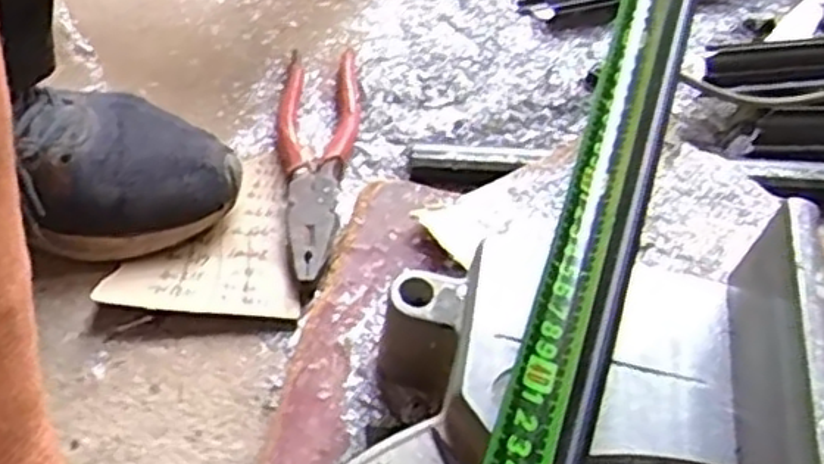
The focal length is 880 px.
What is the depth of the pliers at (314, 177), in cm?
56.6
